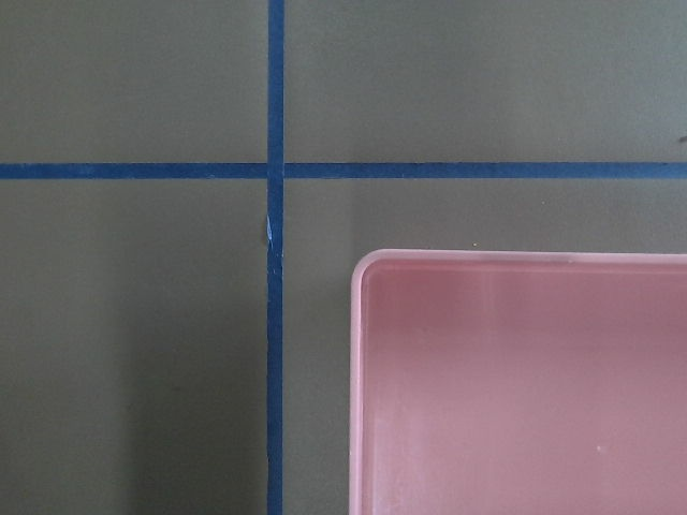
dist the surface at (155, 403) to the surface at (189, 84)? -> Just about 8.2 inches.
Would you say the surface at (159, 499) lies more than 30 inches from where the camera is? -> No.
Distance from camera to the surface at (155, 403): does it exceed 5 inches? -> Yes.
